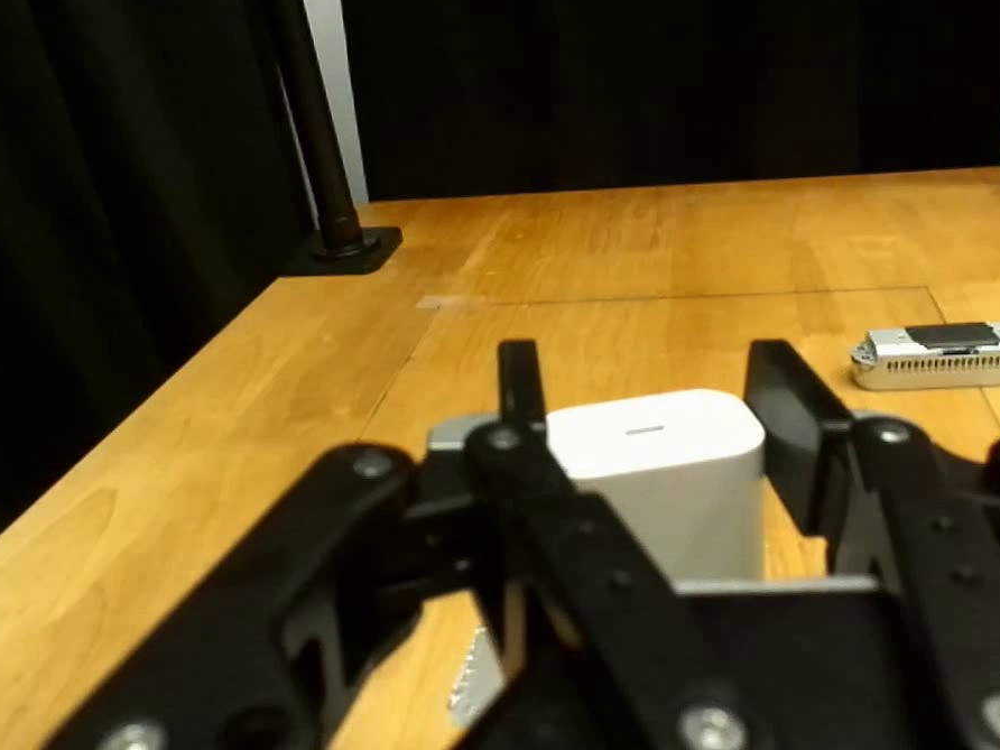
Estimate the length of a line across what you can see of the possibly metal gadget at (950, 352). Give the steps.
Real span: about 3.1 cm
Opposite edges: (950, 324), (952, 386)
Span in pixels = sqrt((952 - 950)^2 + (386 - 324)^2) = 62 px
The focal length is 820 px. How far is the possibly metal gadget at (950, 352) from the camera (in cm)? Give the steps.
Distance = focal length * real span / span in pixels = 820 * 3.1 / 62 = 41.0 cm
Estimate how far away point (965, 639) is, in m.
0.075
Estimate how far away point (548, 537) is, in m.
0.094
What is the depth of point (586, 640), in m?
0.077
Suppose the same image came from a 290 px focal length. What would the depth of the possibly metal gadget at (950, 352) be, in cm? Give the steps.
Distance = focal length * real span / span in pixels = 290 * 3.1 / 62 = 14.5 cm
